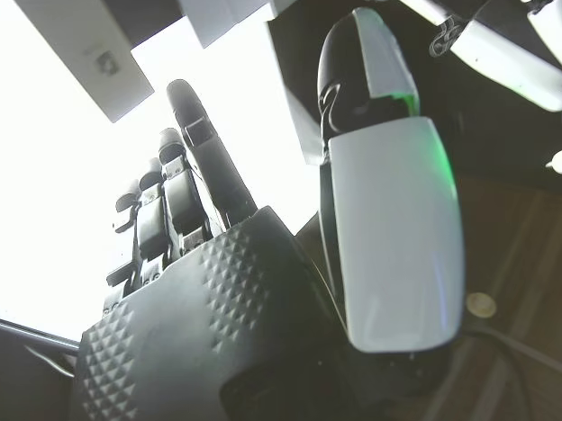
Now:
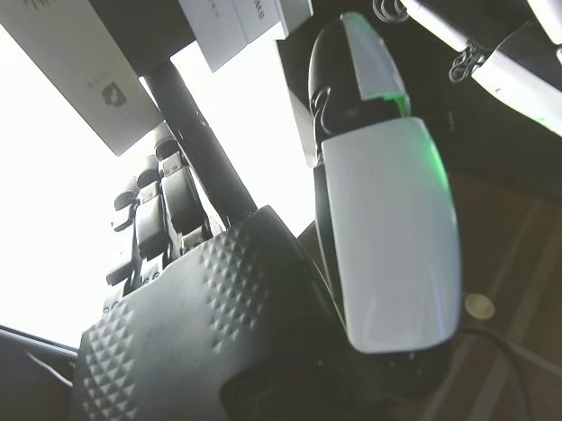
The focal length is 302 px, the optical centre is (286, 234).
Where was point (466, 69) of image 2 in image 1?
[447, 43]
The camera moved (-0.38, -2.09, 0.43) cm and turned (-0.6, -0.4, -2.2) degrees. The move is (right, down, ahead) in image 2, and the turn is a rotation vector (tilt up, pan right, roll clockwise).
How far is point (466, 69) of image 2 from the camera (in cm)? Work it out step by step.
Match in image 1: (447, 43)
Lens distortion: too large to triangulate
Depth: about 20.0 cm
